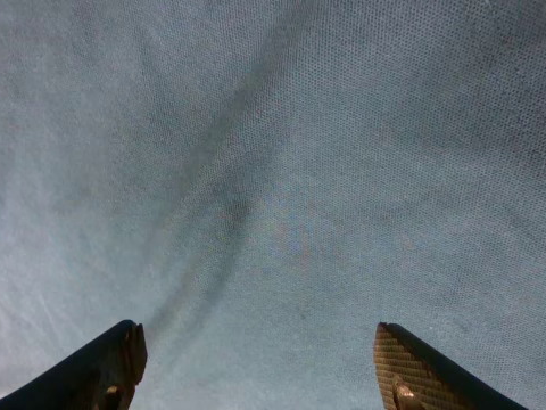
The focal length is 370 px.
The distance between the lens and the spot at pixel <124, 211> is 19.6 cm.
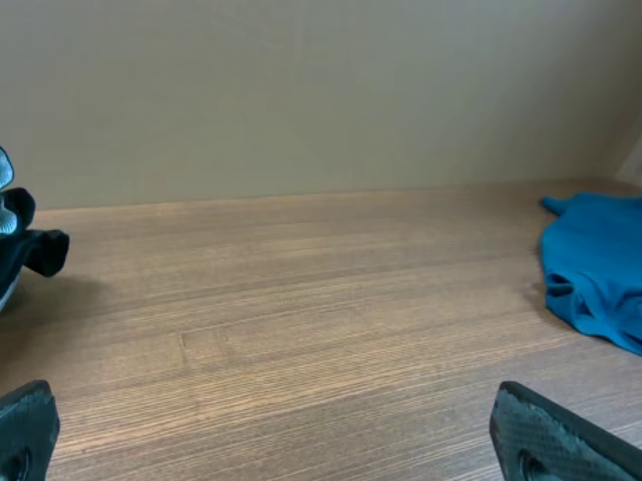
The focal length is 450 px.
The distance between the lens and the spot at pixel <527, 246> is 62.2 cm.
